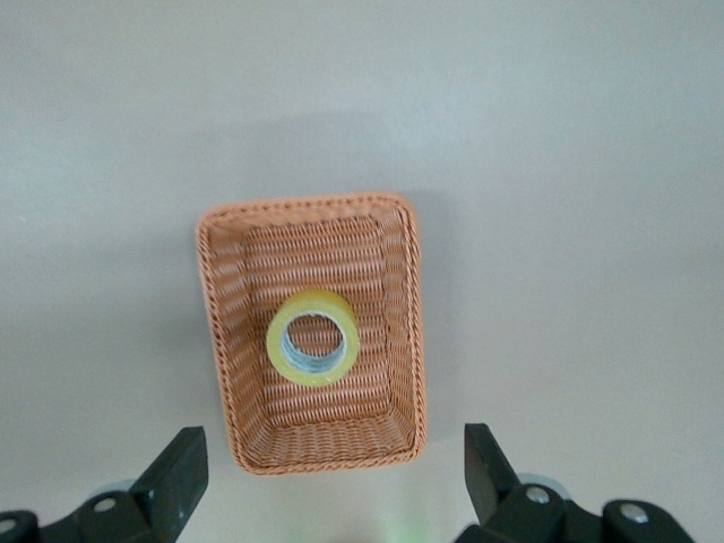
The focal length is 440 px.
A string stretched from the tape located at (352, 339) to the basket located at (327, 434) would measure 14.9 centimeters.
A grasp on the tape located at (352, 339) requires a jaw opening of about 11.1 centimeters.
